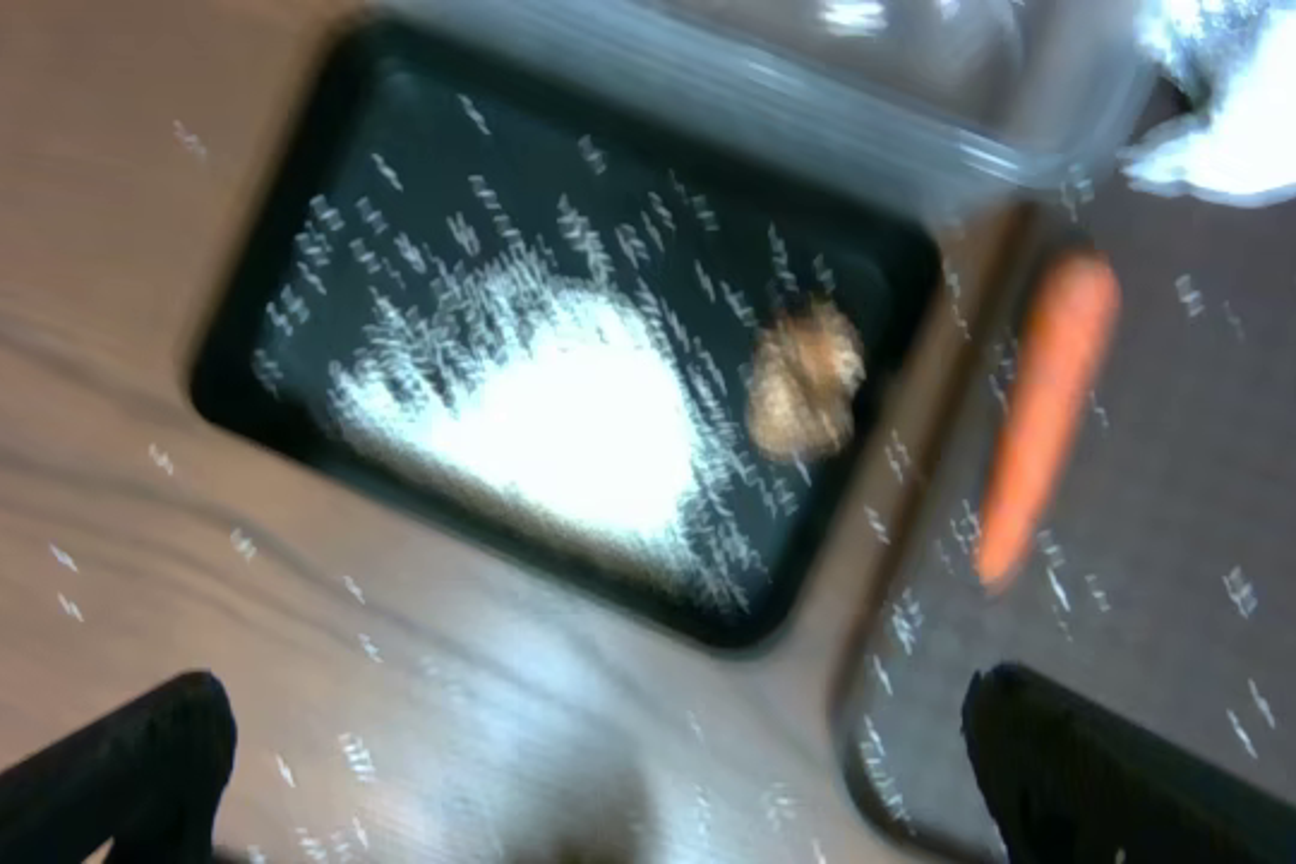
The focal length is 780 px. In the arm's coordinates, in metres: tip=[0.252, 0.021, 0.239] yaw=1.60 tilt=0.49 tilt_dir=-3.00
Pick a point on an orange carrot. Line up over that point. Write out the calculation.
Orange carrot: at (1071, 320)
Spot straight below the gripper: (630, 527)
Gap right in the picture ≈ 0.174 m
Gap up in the picture ≈ 0.087 m
Picture right, in the arm's axes = (cos(yaw), sin(yaw)) = (cos(1.60), sin(1.60)) = (-0.029, 1.000)
Picture up, in the arm's axes = (-sin(yaw), cos(yaw)) = (-1.000, -0.029)
Move = gap right · picture right + gap up · picture up = 0.174 · (-0.029, 1.000) + 0.087 · (-1.000, -0.029) = (-0.092, 0.171) m
Goal = tip + move = (0.252, 0.021) + (-0.092, 0.171) = (0.160, 0.192) m
Length of the move = √((-0.092)² + 0.171²) = 0.194 m
Lined up to begin with (within 0.02 m)? 0.194 ≥ 0.02, so no
